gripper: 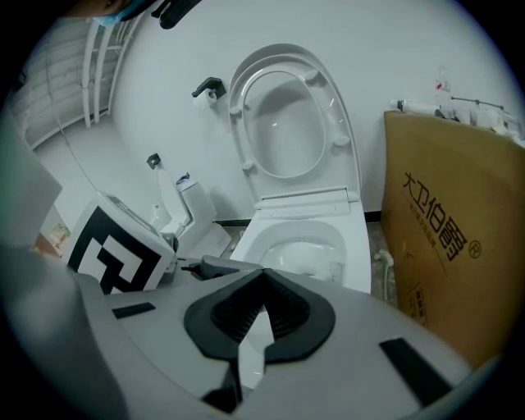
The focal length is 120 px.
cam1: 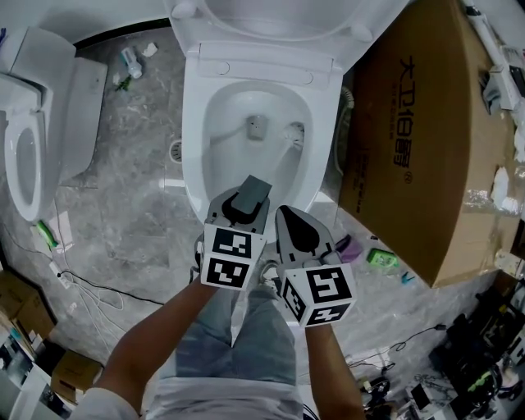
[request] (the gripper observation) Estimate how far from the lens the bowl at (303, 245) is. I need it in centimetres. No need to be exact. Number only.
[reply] 44
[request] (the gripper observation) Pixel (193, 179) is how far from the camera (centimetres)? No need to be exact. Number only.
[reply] 89
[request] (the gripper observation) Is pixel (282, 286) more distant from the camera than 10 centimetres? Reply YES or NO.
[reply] NO
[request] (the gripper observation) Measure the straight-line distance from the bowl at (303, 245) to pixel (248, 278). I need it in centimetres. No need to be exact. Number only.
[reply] 40
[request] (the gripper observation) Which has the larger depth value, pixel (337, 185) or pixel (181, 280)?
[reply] pixel (337, 185)
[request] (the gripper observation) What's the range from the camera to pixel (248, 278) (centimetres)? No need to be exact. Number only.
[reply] 9
